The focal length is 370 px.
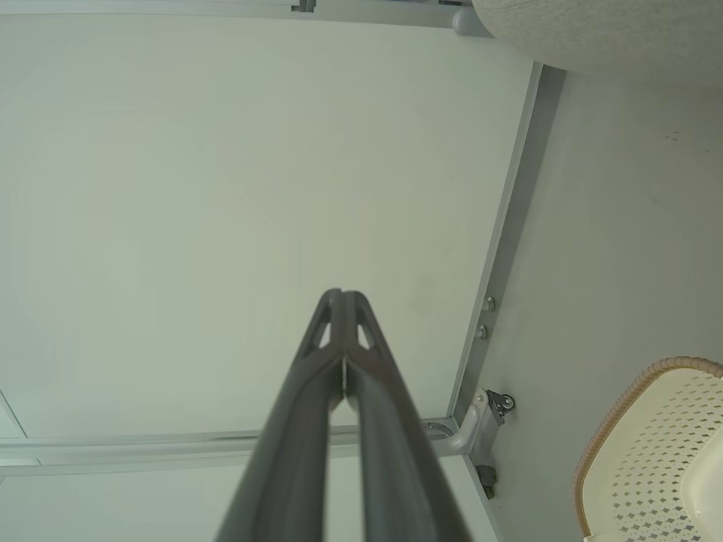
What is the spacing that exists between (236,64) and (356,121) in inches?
8.45

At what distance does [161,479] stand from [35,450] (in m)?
0.356

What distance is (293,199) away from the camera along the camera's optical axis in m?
0.687

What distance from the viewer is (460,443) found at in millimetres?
892

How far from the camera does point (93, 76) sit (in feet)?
1.766

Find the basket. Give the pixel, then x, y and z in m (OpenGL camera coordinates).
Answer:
[678,444], at (0.345, -0.189, -0.412)

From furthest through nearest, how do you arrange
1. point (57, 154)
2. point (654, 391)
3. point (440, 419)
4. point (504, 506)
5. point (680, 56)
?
point (440, 419)
point (504, 506)
point (57, 154)
point (654, 391)
point (680, 56)

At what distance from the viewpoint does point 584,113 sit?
641mm

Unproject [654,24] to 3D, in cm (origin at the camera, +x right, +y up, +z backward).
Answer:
(15.7, 13.2, -20.0)

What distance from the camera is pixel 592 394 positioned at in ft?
2.033

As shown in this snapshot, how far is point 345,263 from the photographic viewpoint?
76.7 centimetres

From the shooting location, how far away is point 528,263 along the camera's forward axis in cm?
79.4

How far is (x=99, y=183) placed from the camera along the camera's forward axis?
0.616m

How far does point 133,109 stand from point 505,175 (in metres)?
0.666

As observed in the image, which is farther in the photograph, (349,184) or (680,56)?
(349,184)

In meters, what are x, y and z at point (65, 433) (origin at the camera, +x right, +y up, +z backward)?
(-0.781, -0.432, -0.898)

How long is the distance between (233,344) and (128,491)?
382 millimetres

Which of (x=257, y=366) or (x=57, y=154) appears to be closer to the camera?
(x=57, y=154)
